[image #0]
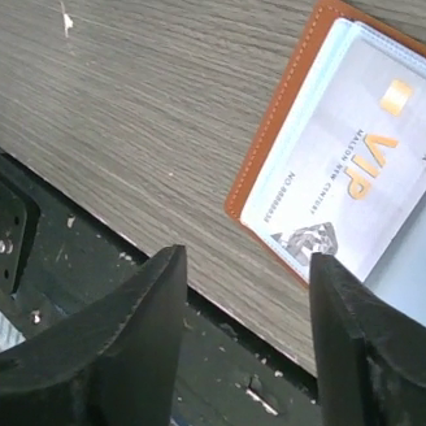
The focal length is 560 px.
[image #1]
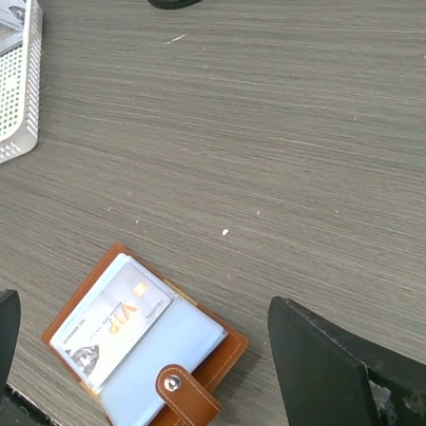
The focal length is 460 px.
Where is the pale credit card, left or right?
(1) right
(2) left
(2) left
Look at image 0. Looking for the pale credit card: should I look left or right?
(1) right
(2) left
(1) right
